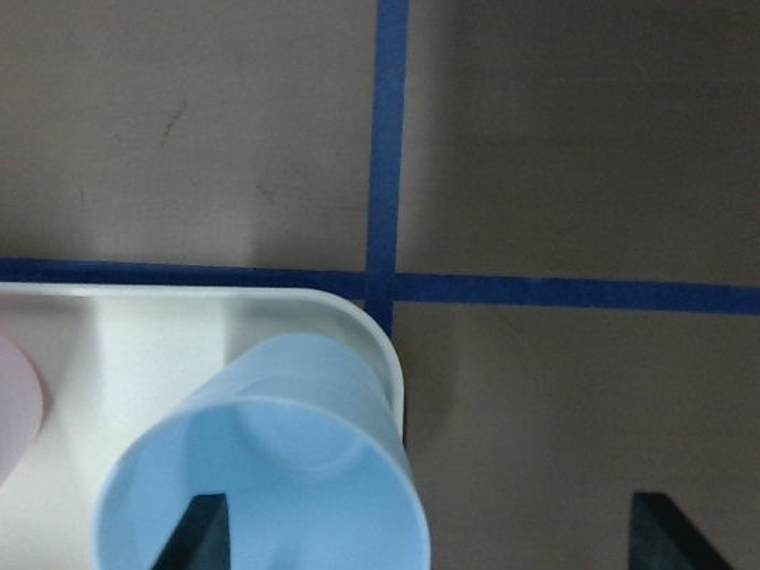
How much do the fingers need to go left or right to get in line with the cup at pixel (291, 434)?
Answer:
Estimate: 46mm left.
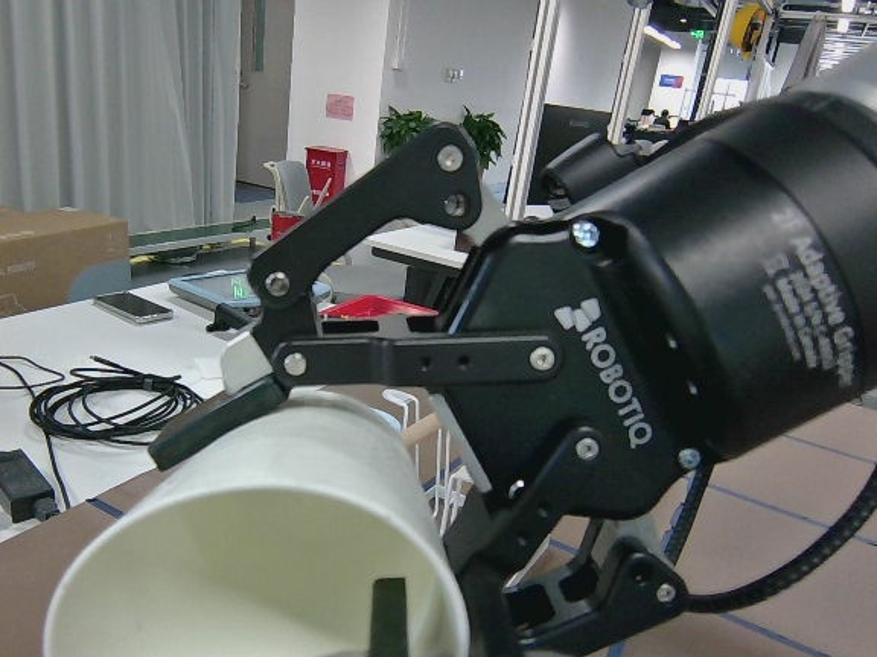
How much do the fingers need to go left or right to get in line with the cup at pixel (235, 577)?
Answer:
Estimate: 54mm left.
